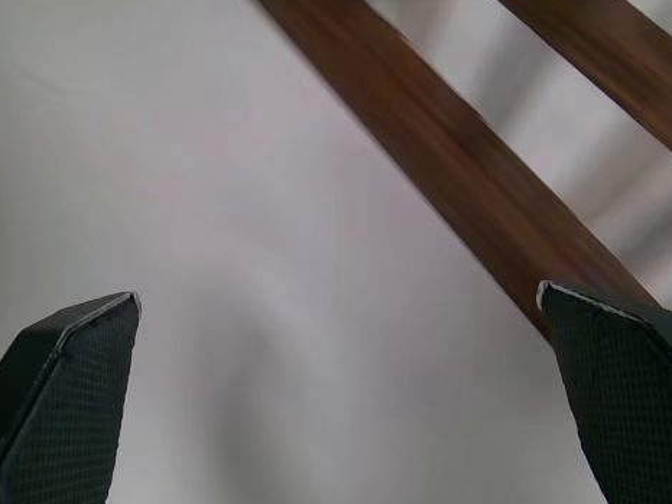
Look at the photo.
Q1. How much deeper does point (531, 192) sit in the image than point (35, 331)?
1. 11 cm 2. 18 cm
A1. 1.

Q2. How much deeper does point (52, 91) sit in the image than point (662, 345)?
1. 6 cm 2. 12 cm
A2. 2.

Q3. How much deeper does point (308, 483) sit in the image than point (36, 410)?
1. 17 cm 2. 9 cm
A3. 2.

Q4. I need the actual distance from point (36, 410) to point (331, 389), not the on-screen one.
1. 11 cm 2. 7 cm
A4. 1.

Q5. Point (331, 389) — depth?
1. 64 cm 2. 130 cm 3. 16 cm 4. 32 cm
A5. 3.

